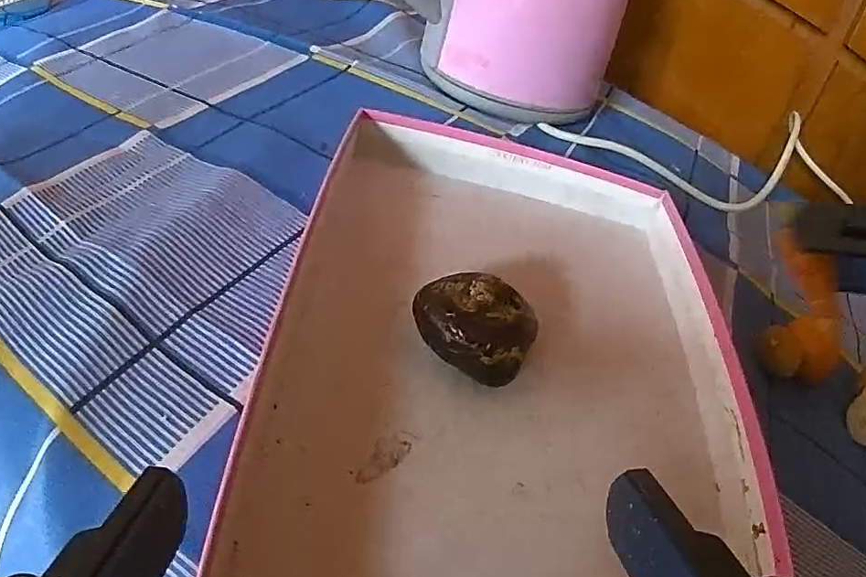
How much is the width of the dark brown fruit at 473,321? Use centimeters. Number only.
4.8
Let me check the distance from the pink kettle at 524,3 to the dark brown fruit at 473,321. Use centimeters. Number only.
24.9
How far is the dark brown fruit at 473,321 from where the picture was taken? Use centimeters. Number only.
20.5
For this image, determine the depth of the pink kettle. Use centimeters. Number only.
32.8
